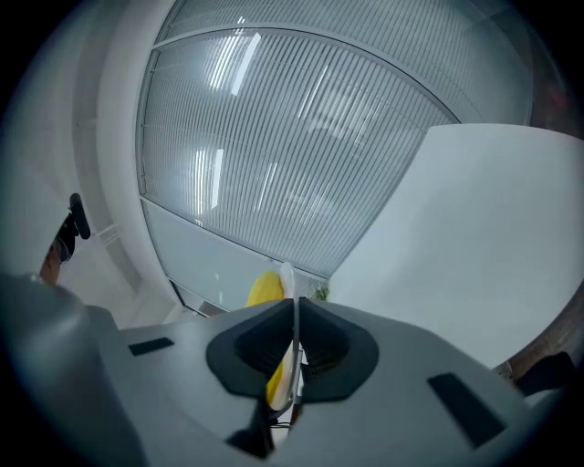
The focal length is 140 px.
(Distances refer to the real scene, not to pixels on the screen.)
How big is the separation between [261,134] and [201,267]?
1106 mm

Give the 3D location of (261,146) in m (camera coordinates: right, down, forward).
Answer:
(-0.131, -0.352, 0.507)

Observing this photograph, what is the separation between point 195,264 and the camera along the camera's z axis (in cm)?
101.9

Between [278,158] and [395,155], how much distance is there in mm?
473

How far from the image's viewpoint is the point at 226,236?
0.794 m

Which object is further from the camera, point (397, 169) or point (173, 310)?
point (173, 310)

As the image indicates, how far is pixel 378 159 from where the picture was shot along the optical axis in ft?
1.488

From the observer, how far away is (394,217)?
0.443 meters

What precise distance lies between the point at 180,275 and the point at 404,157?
6.571ft

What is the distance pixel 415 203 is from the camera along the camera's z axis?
1.173 ft

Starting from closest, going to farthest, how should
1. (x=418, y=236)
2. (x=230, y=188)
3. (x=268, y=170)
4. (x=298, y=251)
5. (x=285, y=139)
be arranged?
(x=418, y=236) → (x=285, y=139) → (x=268, y=170) → (x=230, y=188) → (x=298, y=251)

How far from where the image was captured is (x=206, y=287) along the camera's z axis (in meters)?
1.200

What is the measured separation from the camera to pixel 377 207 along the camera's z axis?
0.552 m

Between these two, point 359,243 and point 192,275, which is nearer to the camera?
point 359,243

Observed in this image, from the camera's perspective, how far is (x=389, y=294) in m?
0.340

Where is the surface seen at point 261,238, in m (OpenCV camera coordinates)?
(-0.177, 0.038, 0.752)

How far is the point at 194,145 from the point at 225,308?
159.4 cm
